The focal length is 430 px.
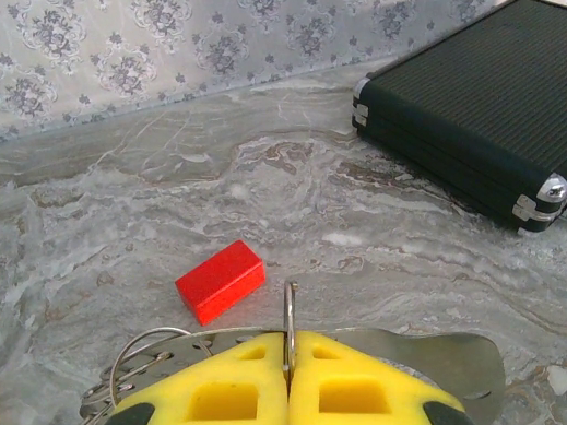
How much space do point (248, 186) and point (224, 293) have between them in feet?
0.440

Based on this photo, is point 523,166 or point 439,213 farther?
point 439,213

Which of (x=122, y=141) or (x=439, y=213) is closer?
(x=439, y=213)

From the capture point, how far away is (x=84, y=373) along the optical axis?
30.3 centimetres

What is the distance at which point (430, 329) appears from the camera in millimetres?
312

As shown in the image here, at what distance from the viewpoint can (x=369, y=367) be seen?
75 millimetres

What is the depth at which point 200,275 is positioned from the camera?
31.5 centimetres

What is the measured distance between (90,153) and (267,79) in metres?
0.242

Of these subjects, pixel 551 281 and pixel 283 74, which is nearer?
pixel 551 281

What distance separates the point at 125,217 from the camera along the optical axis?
39.7 cm

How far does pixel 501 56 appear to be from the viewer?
0.425 m

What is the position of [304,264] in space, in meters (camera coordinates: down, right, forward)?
(0.043, 0.017, 0.354)

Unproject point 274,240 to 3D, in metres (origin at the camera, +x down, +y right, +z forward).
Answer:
(0.024, -0.008, 0.371)

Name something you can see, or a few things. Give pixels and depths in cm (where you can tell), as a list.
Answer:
- red block (220, 281): 31.2 cm
- keyring (290, 304)

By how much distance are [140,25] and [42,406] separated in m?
0.381

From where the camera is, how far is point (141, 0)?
44.7cm

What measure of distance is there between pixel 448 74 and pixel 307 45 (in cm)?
20.6

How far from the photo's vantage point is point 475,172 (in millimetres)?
349
